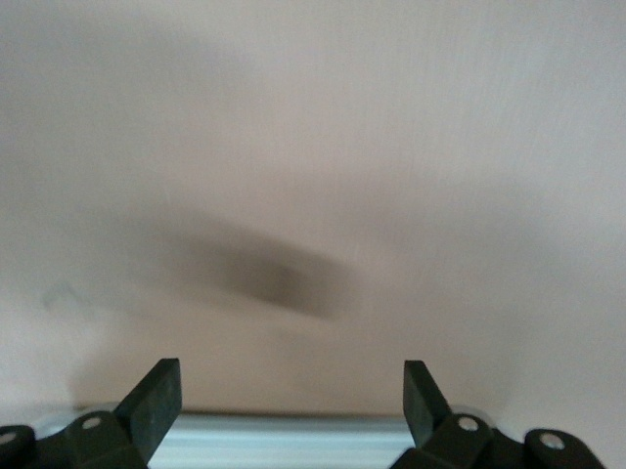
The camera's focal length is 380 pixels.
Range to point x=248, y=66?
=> 0.155 meters.
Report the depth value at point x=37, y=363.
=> 0.211 meters.
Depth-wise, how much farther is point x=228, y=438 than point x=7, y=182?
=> 0.049 meters.
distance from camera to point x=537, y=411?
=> 0.242 meters.
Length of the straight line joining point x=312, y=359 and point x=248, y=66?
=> 0.155 meters.
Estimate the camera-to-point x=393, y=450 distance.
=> 0.224 meters.
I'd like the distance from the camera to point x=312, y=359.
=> 0.217 meters.
